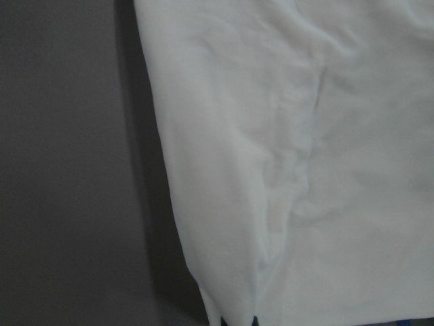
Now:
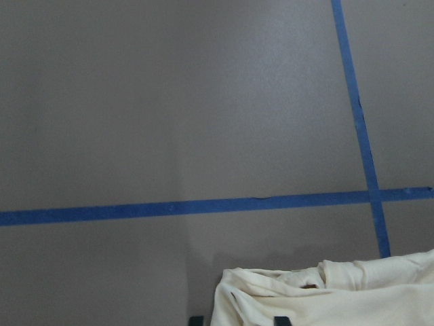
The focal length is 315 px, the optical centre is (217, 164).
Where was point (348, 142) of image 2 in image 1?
out of view
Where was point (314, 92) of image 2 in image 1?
out of view
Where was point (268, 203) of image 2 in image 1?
out of view
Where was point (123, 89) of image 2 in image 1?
out of view
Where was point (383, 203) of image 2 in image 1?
out of view
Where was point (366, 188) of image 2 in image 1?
out of view
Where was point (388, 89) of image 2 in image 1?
out of view
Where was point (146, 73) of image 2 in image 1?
out of view
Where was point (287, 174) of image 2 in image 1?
out of view
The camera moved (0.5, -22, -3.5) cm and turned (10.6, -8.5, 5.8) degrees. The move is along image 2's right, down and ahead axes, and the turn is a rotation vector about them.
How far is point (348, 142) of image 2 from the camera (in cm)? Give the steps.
Match in image 1: out of view, so can't triangulate
Depth by eye ~ 27.0 cm
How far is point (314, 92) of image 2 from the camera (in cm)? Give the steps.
Match in image 1: out of view, so can't triangulate
Depth by eye ~ 27.7 cm
